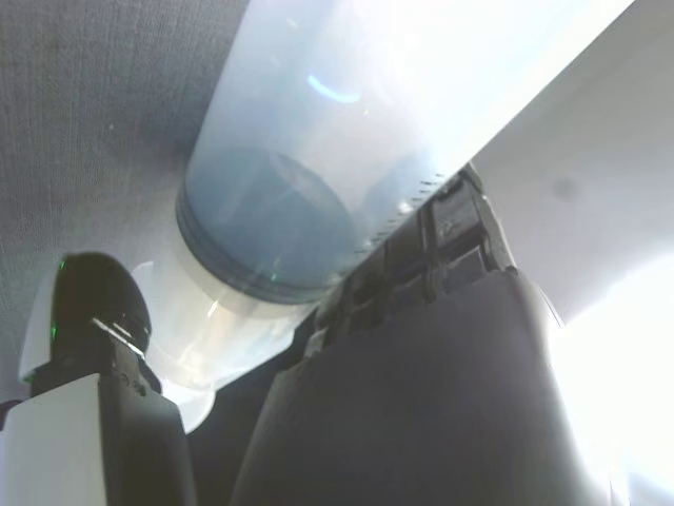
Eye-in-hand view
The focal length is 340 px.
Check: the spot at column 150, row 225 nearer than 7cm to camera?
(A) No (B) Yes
(A)
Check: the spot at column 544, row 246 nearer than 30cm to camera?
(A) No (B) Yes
(A)
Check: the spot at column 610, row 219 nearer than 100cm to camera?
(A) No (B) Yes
(B)
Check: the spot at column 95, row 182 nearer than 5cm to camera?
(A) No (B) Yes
(A)
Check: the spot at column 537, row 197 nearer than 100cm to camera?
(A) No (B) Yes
(B)
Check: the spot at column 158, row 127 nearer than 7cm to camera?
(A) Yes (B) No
(B)
